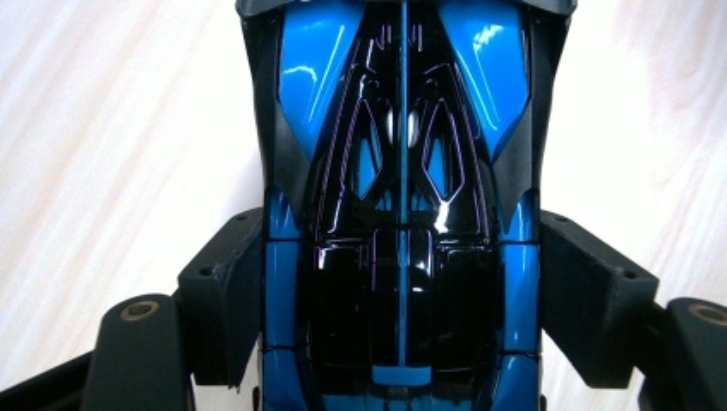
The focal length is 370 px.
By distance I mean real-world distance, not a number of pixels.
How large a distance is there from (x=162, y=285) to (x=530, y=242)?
6.10 inches

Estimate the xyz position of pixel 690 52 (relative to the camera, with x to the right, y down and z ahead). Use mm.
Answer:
(141, -66, 160)

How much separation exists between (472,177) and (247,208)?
0.389ft

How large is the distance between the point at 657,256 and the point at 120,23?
0.269m

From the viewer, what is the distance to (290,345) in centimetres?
7.3

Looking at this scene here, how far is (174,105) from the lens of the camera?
17.8 cm

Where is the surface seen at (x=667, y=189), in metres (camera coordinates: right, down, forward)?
(0.125, -0.007, 0.152)

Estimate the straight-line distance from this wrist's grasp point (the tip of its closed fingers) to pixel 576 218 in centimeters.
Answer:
8.8

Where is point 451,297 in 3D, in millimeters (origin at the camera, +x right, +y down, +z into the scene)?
(17, 18, 72)

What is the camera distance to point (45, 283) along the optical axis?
16.9cm

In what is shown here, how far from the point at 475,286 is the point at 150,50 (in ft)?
0.634

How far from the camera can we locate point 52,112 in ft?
0.600

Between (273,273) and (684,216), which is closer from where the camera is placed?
(273,273)

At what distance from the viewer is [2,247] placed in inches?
6.84

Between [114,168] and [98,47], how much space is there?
0.215 feet

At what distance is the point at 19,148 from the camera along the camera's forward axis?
18.1 centimetres

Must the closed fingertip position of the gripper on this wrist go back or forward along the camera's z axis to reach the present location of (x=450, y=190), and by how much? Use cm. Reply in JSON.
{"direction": "back", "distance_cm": 4.1}

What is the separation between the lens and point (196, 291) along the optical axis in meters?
0.063

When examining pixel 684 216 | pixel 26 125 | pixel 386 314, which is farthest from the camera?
pixel 26 125

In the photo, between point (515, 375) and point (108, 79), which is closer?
point (515, 375)

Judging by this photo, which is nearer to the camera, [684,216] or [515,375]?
[515,375]

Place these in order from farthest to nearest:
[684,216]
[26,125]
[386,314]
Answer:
[26,125]
[684,216]
[386,314]

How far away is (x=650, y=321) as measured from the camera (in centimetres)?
6.5

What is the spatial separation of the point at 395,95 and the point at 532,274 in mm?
45

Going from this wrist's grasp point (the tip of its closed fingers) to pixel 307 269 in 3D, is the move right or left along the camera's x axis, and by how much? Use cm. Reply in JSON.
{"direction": "left", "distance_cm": 2.1}

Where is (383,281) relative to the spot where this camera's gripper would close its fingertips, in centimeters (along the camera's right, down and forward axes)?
(-0.6, 0.7, -4.3)

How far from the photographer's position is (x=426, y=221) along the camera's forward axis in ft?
0.238
